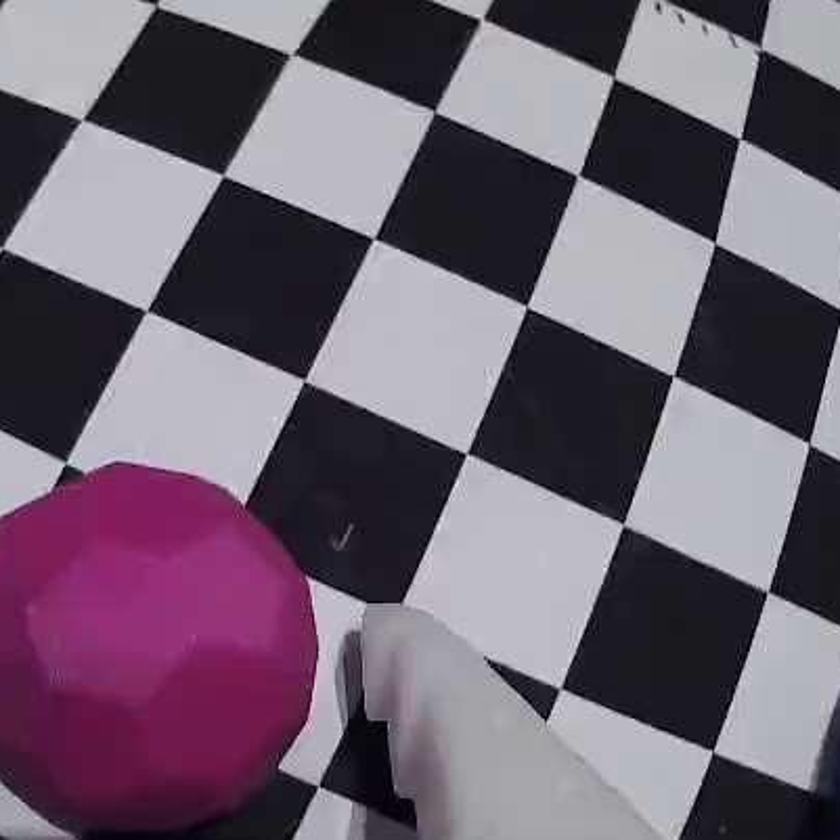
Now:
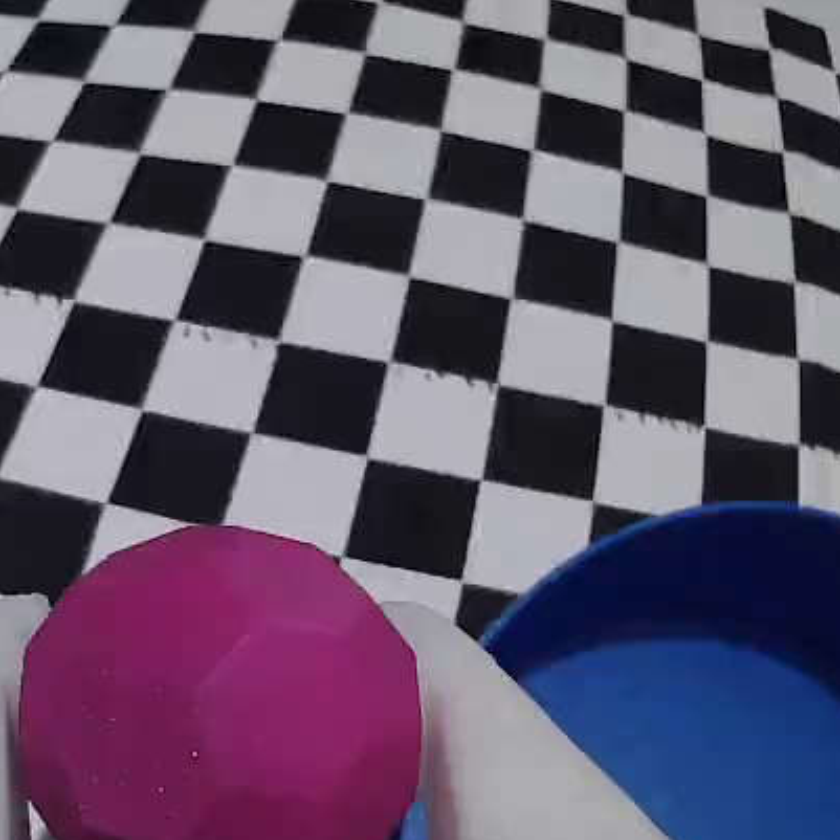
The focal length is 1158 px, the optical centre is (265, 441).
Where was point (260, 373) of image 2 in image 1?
[748, 76]
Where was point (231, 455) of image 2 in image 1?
[722, 158]
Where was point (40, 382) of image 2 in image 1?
[488, 14]
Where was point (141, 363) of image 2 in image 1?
[612, 25]
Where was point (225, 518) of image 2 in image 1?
[718, 229]
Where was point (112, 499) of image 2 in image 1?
[584, 173]
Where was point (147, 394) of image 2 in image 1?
[622, 62]
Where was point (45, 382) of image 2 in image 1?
[493, 16]
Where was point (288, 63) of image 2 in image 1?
out of view
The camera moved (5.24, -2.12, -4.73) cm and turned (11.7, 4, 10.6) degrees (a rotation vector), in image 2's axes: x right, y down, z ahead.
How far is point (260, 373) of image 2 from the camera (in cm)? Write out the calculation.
In image 1: (748, 76)
Lens distortion: too large to triangulate
Estimated depth ≈ 20.6 cm
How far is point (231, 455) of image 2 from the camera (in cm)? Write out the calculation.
In image 1: (722, 158)
Lens distortion: too large to triangulate
Estimated depth ≈ 19.8 cm
